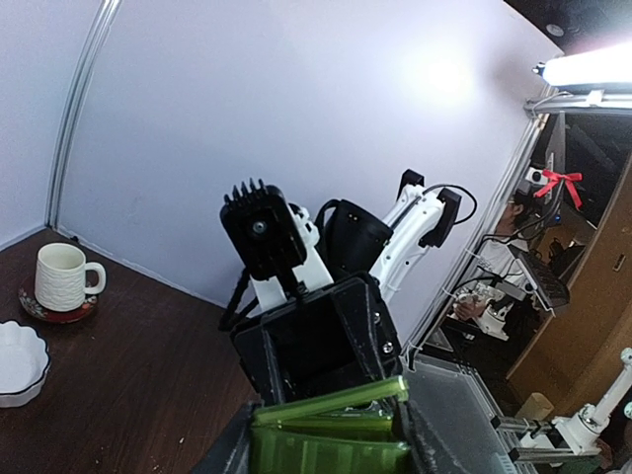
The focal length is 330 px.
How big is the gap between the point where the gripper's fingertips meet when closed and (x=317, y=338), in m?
0.106

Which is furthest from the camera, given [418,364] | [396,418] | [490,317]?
[490,317]

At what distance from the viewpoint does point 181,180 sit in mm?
685

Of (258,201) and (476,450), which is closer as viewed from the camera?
(258,201)

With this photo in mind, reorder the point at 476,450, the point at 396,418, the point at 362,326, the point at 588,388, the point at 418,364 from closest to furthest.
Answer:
the point at 396,418
the point at 362,326
the point at 476,450
the point at 418,364
the point at 588,388

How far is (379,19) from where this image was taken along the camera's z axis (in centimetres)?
58.6

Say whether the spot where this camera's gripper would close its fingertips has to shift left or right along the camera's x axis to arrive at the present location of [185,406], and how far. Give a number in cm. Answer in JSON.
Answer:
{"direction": "left", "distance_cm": 21.2}

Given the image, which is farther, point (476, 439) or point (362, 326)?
point (476, 439)

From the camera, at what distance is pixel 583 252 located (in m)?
2.481

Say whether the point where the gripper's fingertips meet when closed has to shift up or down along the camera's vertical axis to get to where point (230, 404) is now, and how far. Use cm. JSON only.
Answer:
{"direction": "down", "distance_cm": 19.9}

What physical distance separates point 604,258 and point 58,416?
3305mm

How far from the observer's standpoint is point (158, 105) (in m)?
0.627

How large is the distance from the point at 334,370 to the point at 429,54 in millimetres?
679

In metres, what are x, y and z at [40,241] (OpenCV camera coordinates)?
(-0.670, -0.013, 0.588)

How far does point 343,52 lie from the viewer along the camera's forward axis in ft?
2.004

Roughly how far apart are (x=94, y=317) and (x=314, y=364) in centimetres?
50.0

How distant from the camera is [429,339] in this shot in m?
1.030

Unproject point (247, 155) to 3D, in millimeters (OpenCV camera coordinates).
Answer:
(-165, -194, 675)

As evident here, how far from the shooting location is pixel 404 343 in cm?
84.5

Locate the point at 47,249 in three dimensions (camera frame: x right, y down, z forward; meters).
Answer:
(-0.484, 0.004, 0.443)

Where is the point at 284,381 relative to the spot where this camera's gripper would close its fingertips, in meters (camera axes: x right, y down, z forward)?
(-0.023, 0.021, 0.078)

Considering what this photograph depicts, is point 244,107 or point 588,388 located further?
point 588,388

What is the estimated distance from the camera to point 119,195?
687 millimetres

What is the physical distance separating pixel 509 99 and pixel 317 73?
1.467ft

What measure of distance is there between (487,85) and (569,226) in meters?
3.255

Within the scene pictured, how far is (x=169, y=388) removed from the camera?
44.8cm

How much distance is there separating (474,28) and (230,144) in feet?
2.007
